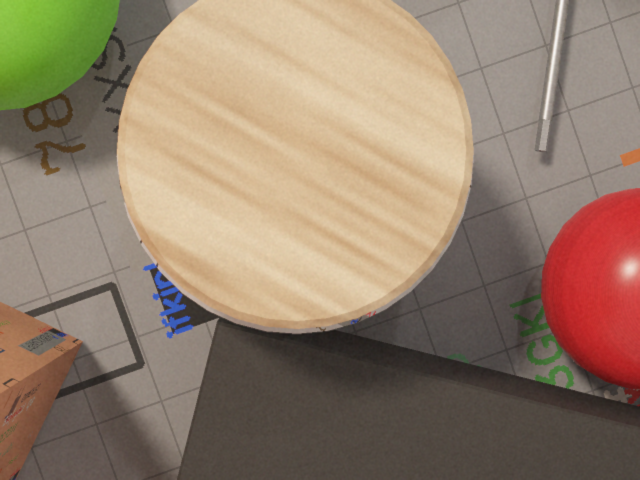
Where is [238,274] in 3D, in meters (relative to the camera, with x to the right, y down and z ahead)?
(-0.018, 0.007, 0.210)

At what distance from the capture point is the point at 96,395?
314mm

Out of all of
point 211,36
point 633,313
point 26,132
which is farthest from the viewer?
point 26,132

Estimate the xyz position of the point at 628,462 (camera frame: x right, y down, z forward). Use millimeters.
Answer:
(85, 62, 268)

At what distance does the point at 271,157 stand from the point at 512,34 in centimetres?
13.6

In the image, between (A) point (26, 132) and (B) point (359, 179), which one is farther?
(A) point (26, 132)

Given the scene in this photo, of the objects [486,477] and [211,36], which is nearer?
[211,36]

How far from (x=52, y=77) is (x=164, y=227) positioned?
8.2 centimetres

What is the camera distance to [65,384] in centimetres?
31.4

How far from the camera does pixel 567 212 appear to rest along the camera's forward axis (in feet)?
1.037

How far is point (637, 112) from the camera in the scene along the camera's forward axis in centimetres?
31.5

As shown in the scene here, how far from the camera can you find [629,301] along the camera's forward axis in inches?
10.37

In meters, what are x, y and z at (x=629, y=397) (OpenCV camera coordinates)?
(0.102, 0.052, 0.319)

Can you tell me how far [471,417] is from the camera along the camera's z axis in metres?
0.266

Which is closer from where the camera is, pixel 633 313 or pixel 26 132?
pixel 633 313

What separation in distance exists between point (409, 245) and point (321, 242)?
0.063 ft

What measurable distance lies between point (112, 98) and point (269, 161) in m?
0.120

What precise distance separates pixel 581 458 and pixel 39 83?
0.182m

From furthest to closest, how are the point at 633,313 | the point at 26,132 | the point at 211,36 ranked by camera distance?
1. the point at 26,132
2. the point at 633,313
3. the point at 211,36

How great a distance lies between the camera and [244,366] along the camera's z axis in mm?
264

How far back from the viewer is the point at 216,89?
208 millimetres

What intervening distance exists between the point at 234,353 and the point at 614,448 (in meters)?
0.108

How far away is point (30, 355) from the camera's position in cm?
26.8
